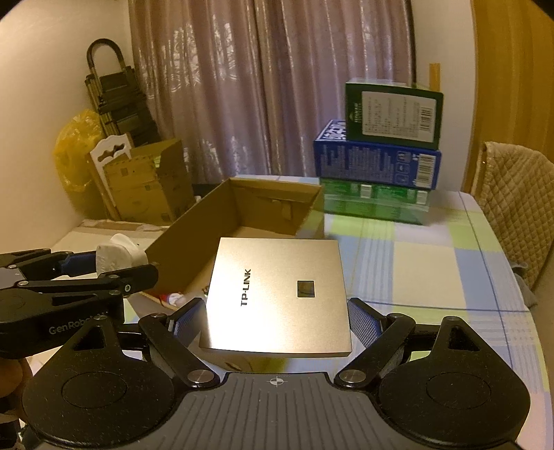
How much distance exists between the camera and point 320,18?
102.9 centimetres

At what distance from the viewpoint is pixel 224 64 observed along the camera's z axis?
4.334 feet

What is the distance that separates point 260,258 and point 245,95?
62.23 inches

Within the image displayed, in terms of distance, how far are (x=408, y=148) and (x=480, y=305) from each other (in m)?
0.338

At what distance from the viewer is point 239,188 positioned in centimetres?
55.1

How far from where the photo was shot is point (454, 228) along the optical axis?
0.523 m

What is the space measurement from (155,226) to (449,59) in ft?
4.790

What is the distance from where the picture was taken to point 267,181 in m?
0.513

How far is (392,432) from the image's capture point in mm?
37

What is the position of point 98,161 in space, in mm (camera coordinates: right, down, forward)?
(-990, -434, 1146)

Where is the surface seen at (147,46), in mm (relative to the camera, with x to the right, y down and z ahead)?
(-948, -1415, 1321)

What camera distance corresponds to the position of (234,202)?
578mm

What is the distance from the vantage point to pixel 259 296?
140mm

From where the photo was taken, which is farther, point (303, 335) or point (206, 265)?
point (206, 265)

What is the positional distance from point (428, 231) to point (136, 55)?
216.1cm

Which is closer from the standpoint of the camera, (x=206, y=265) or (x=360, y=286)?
(x=360, y=286)

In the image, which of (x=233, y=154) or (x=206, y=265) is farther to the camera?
(x=233, y=154)

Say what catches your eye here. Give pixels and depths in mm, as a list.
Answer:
- gold TP-LINK box (277, 298): 140 mm
- plug (118, 254): 172 mm
- cardboard box (194, 249): 478 mm
